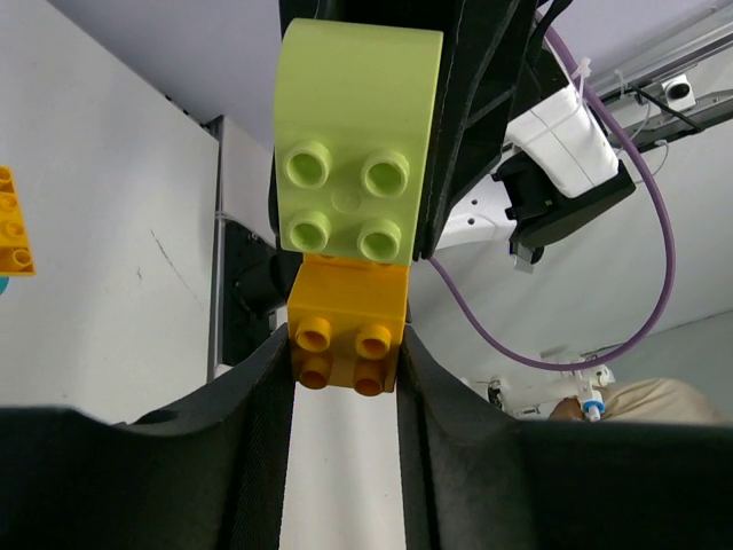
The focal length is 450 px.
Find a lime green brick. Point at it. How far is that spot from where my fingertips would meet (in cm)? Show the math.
Where the fingertips would meet: pixel (347, 331), depth: about 14.9 cm
Lime green brick: pixel (355, 91), depth: about 8.2 cm
Ahead = object depth - fingertip depth = 8.2 - 14.9 = -6.7 cm
Right of the fingertips: about 0.4 cm
Down from the fingertips: about -5.2 cm
Total distance = sqrt(ahead^2 + right^2 + down^2) = sqrt((-6.7)^2 + 0.4^2 + (-5.2)^2) = 8.5 cm
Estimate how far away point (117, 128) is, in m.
0.482
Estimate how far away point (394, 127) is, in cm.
8.4
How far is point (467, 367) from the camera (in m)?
2.167
